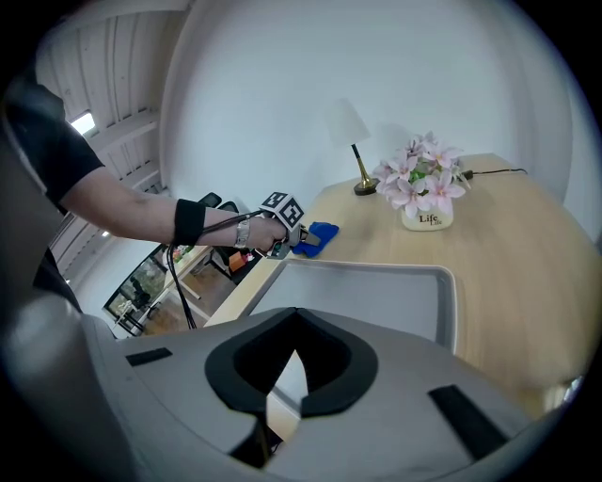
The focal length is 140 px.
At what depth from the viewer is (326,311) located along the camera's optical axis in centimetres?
23.4

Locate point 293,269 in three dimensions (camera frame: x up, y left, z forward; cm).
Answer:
(-8.4, 1.3, 37.6)

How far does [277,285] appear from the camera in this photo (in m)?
0.353

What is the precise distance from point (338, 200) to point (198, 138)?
1.839 meters

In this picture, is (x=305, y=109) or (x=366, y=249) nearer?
(x=366, y=249)

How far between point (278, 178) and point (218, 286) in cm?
221.8

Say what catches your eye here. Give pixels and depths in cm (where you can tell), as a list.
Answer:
- white vase [428,217]: 23.8 cm
- pink flowers [421,178]

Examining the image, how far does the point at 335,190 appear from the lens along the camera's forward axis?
78.4 centimetres

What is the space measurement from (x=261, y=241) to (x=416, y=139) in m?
0.376

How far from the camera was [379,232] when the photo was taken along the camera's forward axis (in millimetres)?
344

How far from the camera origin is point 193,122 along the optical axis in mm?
1170

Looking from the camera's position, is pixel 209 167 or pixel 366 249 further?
pixel 209 167

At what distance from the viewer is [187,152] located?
1.583 metres

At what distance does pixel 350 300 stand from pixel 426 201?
0.687 feet

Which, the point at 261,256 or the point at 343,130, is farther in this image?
the point at 261,256

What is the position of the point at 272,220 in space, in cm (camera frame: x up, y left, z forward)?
(4.1, 5.8, 31.7)

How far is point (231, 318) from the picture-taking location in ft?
1.130

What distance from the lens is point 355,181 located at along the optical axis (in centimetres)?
74.8
